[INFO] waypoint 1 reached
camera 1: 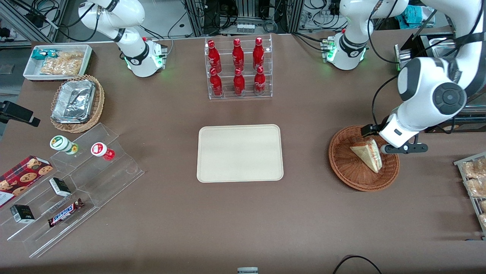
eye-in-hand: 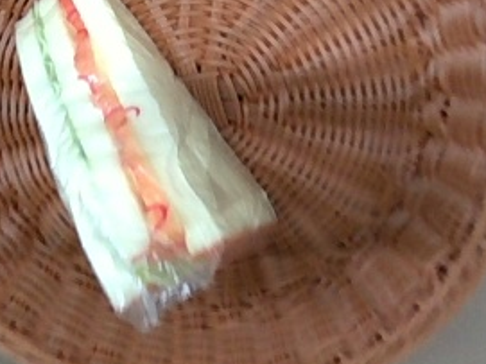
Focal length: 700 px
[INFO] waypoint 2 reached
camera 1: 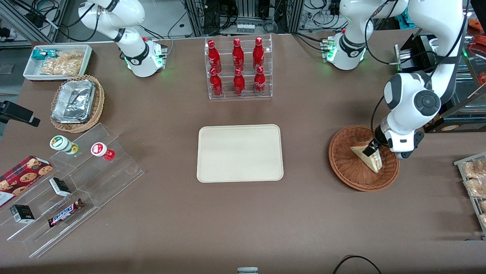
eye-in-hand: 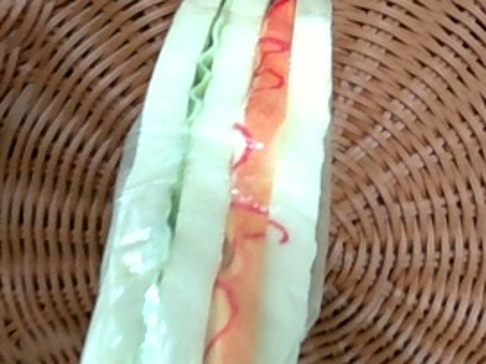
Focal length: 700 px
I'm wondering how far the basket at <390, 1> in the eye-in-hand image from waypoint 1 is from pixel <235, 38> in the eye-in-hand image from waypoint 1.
0.073m
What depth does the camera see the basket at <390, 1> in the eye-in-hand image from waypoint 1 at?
0.315m
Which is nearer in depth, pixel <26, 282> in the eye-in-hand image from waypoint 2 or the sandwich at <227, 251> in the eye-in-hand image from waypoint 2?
the sandwich at <227, 251> in the eye-in-hand image from waypoint 2
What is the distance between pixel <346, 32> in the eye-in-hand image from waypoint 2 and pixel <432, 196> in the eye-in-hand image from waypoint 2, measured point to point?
0.064m
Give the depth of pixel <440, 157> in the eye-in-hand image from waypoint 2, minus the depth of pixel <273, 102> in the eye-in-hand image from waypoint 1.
-0.090m
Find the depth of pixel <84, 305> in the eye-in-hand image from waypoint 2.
0.255m
